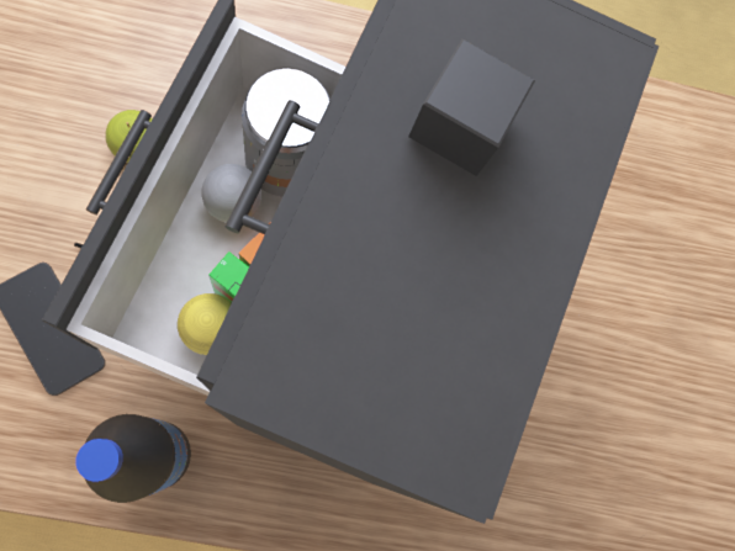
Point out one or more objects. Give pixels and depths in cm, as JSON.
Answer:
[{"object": "cube", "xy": [470, 107], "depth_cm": 41.8}, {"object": "bottle", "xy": [133, 457], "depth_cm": 60.7}, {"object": "ball", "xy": [201, 321], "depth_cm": 66.1}, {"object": "phone", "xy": [40, 339], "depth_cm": 84.1}]

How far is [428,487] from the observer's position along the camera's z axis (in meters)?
0.416

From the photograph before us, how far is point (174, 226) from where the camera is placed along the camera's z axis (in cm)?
73.4

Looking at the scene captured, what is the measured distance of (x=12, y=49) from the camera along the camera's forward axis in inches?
36.24

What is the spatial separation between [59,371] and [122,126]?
28.6 centimetres

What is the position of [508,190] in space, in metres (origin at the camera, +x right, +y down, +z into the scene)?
(0.087, -0.053, 0.463)

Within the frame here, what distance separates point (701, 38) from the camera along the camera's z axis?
193.4cm

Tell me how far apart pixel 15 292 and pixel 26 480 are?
20.7 centimetres

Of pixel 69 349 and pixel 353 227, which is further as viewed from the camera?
pixel 69 349

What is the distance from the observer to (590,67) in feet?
1.607

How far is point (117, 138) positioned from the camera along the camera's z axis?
0.858 m

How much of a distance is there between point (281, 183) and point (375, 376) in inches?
13.01

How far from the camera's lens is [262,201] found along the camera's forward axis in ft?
2.465

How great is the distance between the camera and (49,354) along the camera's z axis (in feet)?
2.754

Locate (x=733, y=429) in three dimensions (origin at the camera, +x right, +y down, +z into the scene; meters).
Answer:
(0.457, 0.193, 0.933)

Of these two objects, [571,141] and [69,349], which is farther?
[69,349]

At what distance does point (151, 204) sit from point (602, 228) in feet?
1.939

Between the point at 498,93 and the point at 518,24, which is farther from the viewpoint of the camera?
the point at 518,24
